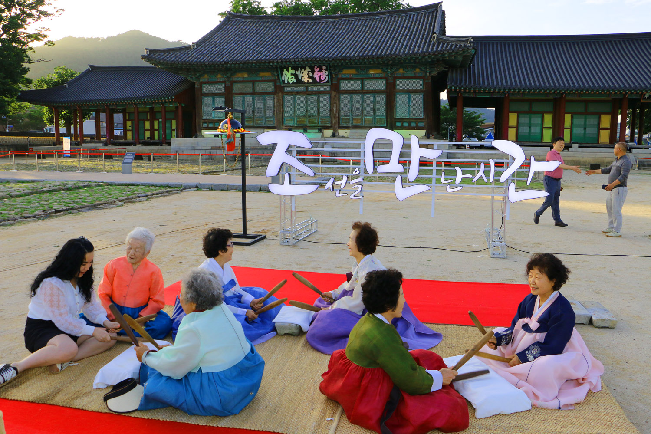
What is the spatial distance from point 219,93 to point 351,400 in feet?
75.6

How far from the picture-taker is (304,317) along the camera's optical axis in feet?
13.4

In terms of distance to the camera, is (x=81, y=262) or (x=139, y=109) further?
(x=139, y=109)

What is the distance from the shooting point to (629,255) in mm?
6602

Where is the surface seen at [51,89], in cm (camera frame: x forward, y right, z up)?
(2780, -1625, 758)

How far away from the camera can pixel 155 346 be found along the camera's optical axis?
10.6 ft

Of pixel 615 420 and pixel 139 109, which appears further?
pixel 139 109

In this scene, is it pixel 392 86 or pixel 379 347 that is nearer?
pixel 379 347

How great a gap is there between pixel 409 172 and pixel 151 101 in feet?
75.3

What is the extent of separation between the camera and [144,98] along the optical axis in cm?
2520

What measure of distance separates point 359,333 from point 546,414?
1236mm

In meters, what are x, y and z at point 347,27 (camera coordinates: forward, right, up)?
(24.06, 1.15, 9.75)

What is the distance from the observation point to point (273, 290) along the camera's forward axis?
4184mm

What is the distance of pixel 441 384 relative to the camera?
2709 millimetres

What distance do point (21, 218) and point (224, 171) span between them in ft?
31.9

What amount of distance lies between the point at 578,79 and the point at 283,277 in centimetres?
1964

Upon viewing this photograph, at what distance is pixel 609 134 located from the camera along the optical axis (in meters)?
21.3

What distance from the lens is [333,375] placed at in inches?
111

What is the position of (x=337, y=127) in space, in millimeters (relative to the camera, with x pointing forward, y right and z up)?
(22438, 550, 4289)

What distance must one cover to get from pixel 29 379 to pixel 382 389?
237 cm

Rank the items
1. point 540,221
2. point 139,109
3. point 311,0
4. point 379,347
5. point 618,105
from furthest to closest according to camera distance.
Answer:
1. point 311,0
2. point 139,109
3. point 618,105
4. point 540,221
5. point 379,347

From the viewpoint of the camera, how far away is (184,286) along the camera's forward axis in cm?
271

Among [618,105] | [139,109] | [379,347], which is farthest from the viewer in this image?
[139,109]
